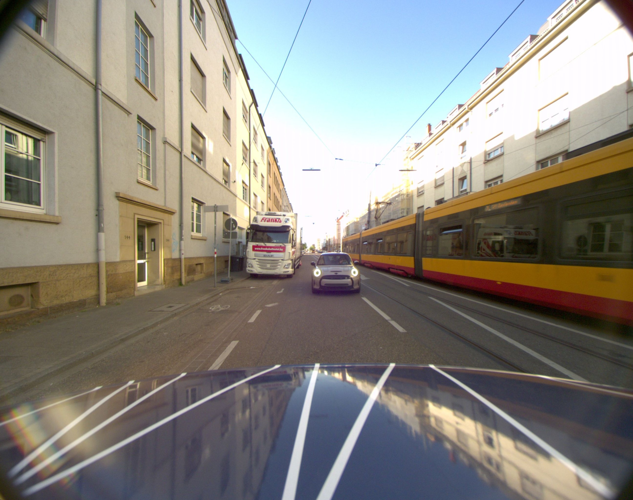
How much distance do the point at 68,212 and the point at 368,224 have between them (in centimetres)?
4331

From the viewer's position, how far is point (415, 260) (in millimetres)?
10298

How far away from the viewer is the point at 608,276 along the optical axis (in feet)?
12.2

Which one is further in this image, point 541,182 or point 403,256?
point 403,256

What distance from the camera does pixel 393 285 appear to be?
10.3 meters

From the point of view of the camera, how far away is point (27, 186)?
15.1 feet

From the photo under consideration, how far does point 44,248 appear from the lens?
4.43m

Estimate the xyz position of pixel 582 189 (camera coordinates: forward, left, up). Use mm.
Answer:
(4057, -4831, 1152)

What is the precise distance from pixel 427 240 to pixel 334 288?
486cm

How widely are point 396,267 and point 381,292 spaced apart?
14.7 ft

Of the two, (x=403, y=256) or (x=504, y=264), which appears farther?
(x=403, y=256)

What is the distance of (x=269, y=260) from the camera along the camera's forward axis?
11472 millimetres

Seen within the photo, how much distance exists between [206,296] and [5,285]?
4233 mm

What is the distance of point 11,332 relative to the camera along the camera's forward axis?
391cm

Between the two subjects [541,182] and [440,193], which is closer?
[541,182]

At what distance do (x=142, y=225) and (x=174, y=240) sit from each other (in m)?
1.76

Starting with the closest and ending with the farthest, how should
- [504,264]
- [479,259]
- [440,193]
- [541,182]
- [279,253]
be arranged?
[541,182], [504,264], [479,259], [279,253], [440,193]

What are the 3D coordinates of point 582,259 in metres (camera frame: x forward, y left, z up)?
(4.06, -4.84, -0.13)

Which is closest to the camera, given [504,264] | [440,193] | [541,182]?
[541,182]

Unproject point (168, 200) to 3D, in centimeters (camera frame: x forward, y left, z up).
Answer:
(841, 564, 195)

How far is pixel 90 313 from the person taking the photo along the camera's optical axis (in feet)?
17.5

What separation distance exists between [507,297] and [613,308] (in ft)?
6.36

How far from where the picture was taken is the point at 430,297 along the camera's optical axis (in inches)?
304
